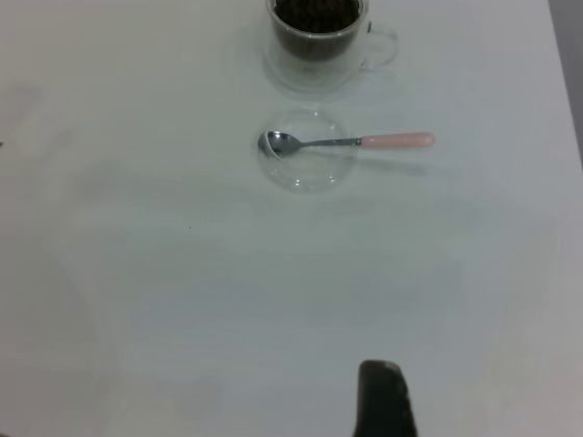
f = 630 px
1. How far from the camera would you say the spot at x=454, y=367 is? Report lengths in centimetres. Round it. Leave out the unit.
47
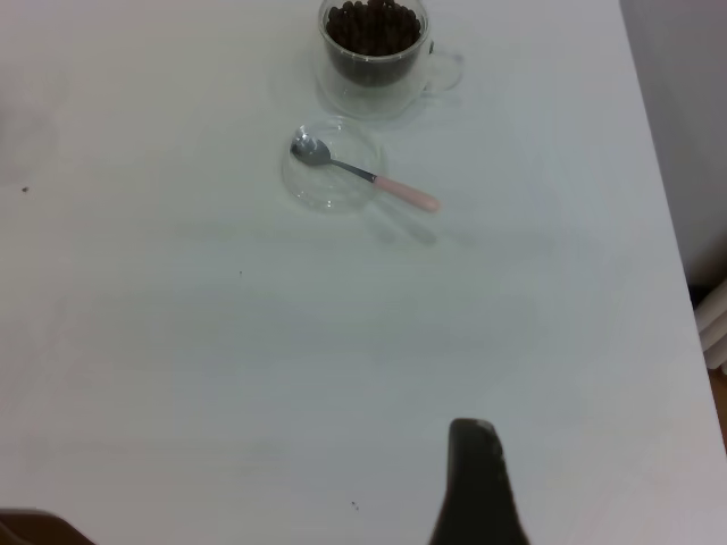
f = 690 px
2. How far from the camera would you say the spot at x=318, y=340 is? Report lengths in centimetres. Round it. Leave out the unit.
49
